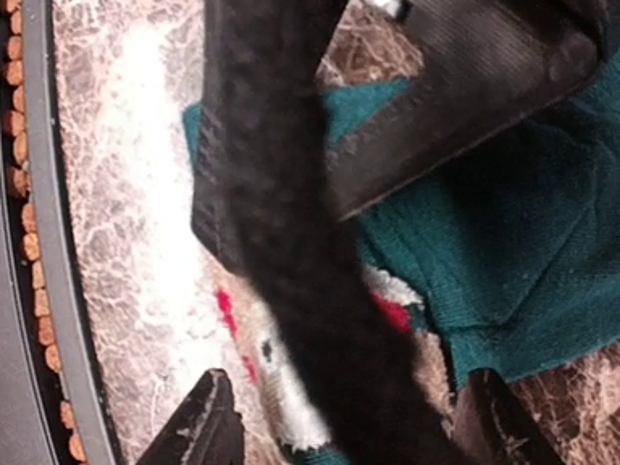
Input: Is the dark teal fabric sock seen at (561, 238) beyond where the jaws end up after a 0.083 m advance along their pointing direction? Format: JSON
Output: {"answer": false}
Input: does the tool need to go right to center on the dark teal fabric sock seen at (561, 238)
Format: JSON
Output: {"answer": true}
